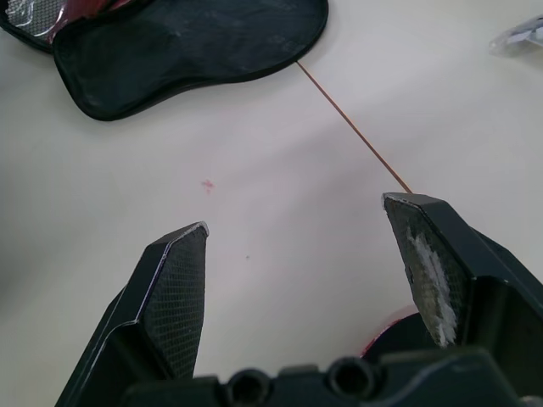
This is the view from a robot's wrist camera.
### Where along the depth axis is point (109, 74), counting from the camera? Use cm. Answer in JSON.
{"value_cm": 30.3}

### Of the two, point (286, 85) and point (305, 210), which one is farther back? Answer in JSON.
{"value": "point (286, 85)"}

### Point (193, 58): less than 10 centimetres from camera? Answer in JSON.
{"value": false}

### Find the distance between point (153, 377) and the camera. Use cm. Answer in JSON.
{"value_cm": 6.6}

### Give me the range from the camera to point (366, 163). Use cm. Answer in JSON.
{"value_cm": 27.5}

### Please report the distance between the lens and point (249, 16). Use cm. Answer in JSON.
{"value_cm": 34.1}

